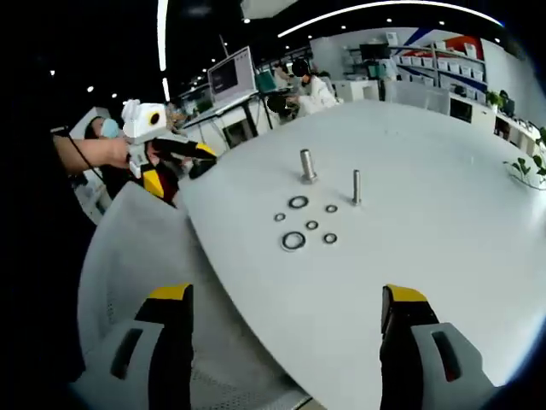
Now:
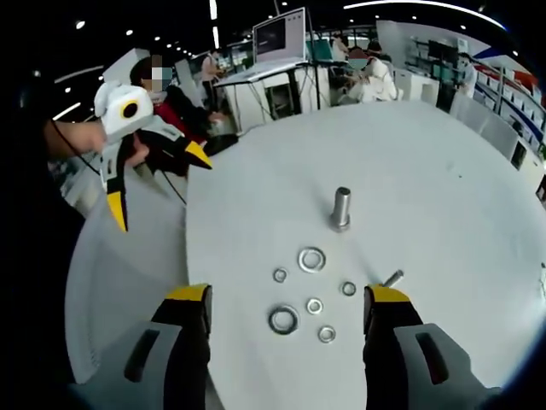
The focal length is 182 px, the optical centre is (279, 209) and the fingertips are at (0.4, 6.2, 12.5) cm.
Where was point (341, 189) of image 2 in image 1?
[303, 151]
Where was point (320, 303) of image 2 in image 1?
[316, 223]
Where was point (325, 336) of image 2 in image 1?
[330, 240]
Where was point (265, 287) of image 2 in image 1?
[271, 227]
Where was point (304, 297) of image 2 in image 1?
[303, 223]
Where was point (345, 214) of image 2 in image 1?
[311, 170]
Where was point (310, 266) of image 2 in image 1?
[299, 206]
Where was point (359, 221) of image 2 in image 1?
[325, 174]
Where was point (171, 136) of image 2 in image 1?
[182, 140]
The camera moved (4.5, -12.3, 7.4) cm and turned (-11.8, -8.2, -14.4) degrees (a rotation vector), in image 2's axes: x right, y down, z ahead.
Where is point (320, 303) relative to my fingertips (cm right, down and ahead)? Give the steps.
Same point in image 1: (316, 223)
Lens distortion: too large to triangulate
Depth: about 18.1 cm
Right of the camera: about 4.6 cm
Down from the camera: about 10.6 cm
From the fingertips = (right, down, depth) - fingertips = (4.6, 10.6, 18.1) - (0.4, 6.2, 12.5) = (4.2, 4.4, 5.6) cm
Between the fingers? no
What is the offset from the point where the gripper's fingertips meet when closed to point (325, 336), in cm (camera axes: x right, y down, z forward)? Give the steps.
Same point in image 1: (330, 240)
Lens distortion: too large to triangulate
Depth: about 15.6 cm
Right of the camera: about 5.0 cm
Down from the camera: about 13.6 cm
From the fingertips = (right, down, depth) - fingertips = (5.0, 13.6, 15.6) - (0.4, 6.2, 12.5) = (4.6, 7.4, 3.1) cm
Between the fingers? no
